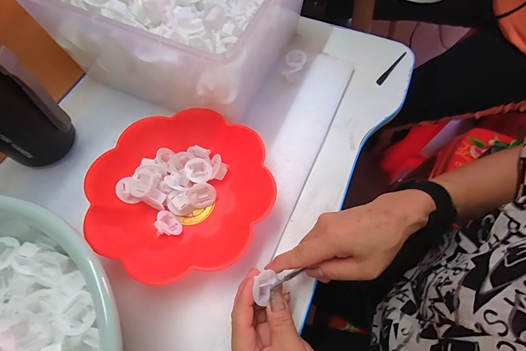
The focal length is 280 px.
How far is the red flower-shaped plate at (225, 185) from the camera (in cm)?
32.8
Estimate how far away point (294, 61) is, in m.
0.422
